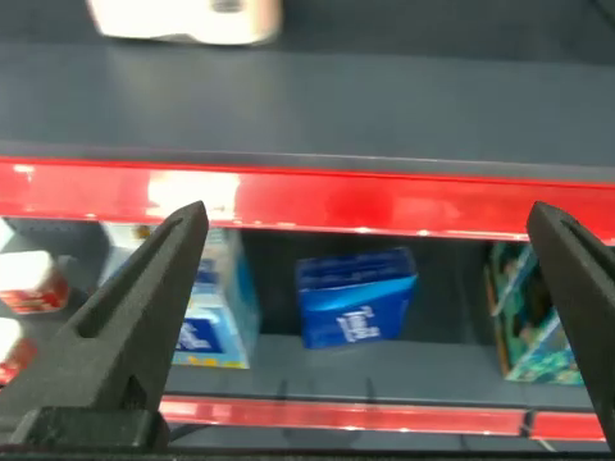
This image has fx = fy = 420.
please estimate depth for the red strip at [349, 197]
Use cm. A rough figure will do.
25
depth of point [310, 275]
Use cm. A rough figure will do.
53
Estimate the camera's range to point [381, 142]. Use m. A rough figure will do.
0.26
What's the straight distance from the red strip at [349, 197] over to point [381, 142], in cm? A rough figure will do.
4
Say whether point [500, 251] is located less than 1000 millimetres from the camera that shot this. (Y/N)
Y
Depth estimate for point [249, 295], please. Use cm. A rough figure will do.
60
